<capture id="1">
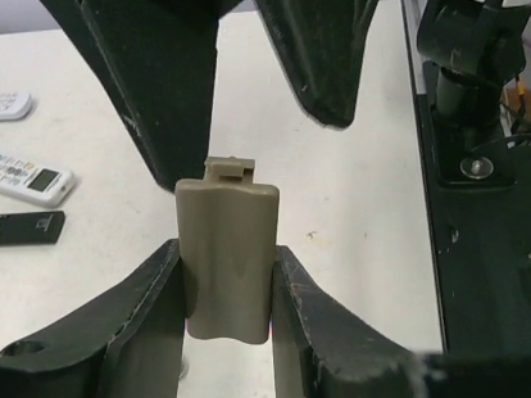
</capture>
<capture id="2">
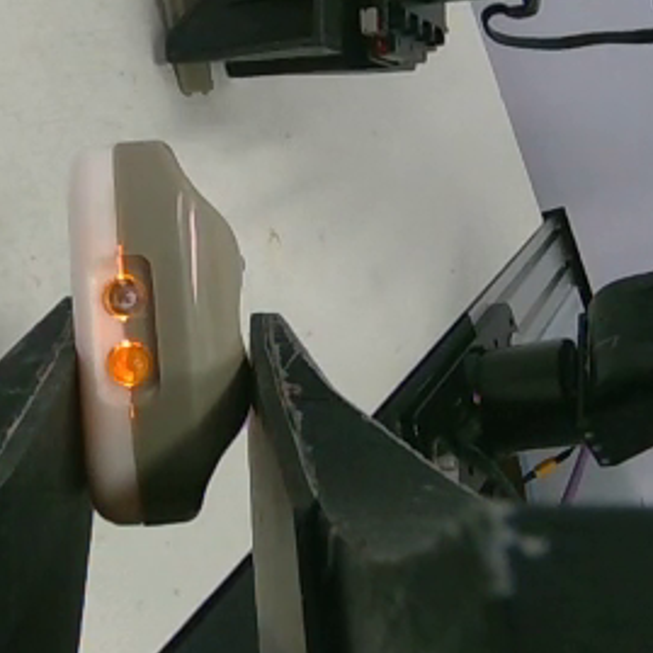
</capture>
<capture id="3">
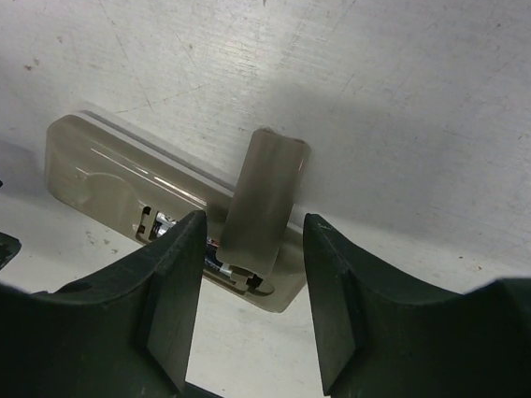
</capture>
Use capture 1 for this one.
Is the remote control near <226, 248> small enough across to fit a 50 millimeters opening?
yes
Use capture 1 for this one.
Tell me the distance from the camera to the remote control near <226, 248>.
approximately 124 millimeters
